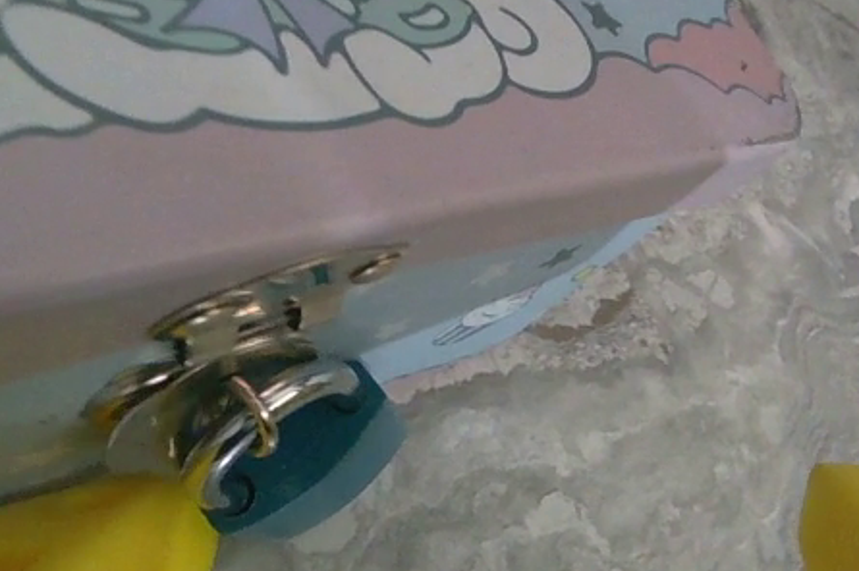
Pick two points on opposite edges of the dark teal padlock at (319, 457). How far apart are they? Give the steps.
Actual size: about 2.3 cm
Endpoints: (236, 531), (386, 398)
Apparent size = sqrt((386 - 236)^2 + (531 - 398)^2) = 200 px
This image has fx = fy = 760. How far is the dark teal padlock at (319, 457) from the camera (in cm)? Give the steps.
Distance from the camera = focal length * actual size / apparent size = 760 * 2.3 / 200 = 8.7 cm
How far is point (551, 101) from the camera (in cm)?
7.6
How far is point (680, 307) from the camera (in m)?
0.196
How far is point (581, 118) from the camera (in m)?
0.078
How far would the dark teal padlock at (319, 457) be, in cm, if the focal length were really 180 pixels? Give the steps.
Distance from the camera = focal length * actual size / apparent size = 180 * 2.3 / 200 = 2.1 cm
